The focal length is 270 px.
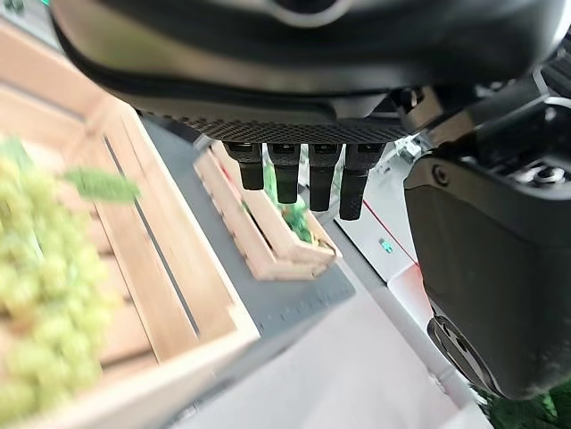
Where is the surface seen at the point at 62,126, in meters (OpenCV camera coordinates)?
(-0.333, -0.137, 0.378)

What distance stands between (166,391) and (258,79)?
0.823 feet

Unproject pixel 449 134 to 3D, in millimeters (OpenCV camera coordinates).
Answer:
(34, -20, 61)

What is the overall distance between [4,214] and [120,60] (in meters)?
0.331

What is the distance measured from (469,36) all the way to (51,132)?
1.668 feet

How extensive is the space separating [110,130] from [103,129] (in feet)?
0.041

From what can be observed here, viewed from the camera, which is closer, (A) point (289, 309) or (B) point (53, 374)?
(B) point (53, 374)

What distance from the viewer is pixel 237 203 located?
0.671m

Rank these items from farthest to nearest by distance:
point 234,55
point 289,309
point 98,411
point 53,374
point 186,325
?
point 289,309, point 186,325, point 53,374, point 98,411, point 234,55

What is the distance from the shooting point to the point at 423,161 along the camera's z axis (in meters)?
0.068

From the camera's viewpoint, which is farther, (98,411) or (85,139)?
(85,139)

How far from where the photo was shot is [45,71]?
1.115ft

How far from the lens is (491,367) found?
0.084 metres

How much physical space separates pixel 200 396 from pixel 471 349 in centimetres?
37.7

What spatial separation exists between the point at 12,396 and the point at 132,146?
303 mm

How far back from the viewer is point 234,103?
55 millimetres

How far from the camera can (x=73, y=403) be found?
0.149 meters

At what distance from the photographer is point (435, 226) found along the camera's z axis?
2.92 inches

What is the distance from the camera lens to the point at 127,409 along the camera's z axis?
186 millimetres

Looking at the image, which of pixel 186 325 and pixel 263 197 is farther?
pixel 263 197

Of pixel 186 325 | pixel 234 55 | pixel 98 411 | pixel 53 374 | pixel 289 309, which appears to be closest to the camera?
pixel 234 55

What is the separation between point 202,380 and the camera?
266mm

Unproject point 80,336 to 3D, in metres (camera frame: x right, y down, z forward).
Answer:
(-0.198, 0.101, 0.244)
